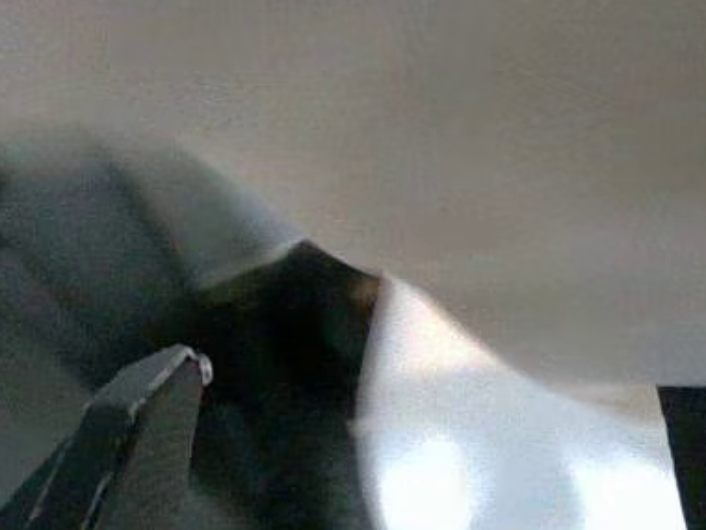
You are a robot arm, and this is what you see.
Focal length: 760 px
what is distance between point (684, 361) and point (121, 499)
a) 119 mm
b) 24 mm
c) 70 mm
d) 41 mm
c) 70 mm
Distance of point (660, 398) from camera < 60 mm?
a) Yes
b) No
b) No
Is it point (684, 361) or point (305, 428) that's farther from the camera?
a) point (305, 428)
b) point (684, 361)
a) point (305, 428)
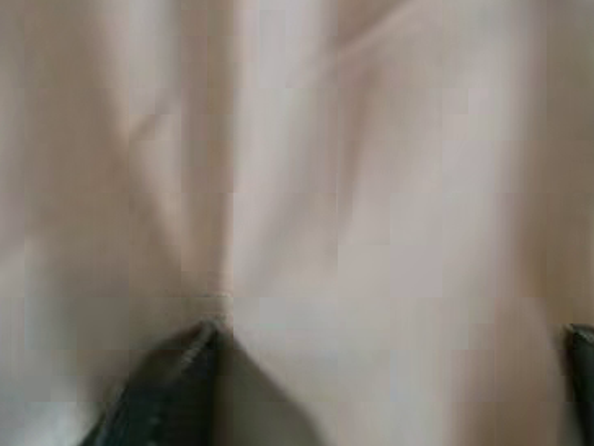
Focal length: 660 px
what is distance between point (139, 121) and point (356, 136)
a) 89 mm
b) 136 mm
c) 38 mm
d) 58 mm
c) 38 mm
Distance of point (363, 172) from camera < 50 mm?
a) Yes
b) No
b) No
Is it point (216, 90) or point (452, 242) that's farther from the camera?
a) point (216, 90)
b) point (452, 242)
a) point (216, 90)
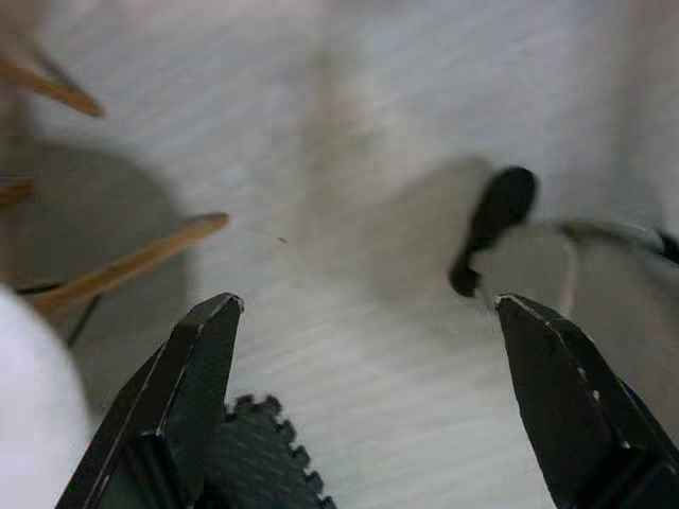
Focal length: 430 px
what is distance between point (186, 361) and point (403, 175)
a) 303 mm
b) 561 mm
b) 561 mm
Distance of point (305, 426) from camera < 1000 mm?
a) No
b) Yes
b) Yes
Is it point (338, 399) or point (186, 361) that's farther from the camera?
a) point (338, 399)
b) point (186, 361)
a) point (338, 399)
